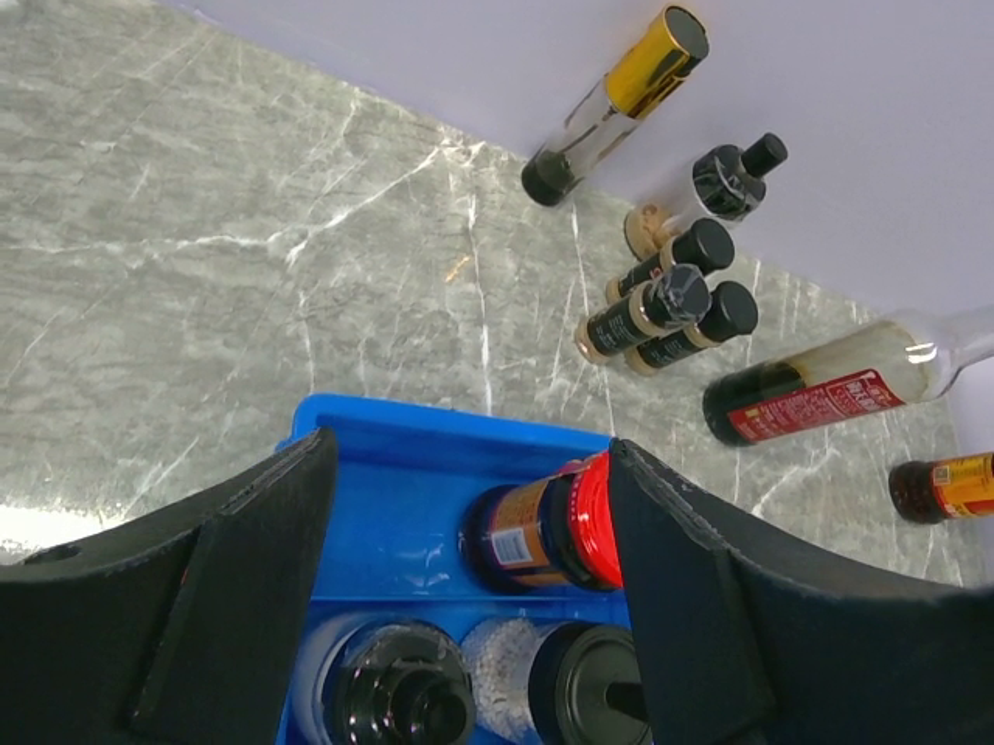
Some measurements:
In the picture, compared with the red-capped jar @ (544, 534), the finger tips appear higher.
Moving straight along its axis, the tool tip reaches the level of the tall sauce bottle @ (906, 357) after 18.0 cm.
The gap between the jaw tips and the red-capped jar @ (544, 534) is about 15.8 cm.
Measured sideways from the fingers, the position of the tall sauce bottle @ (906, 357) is 27.0 cm to the right.
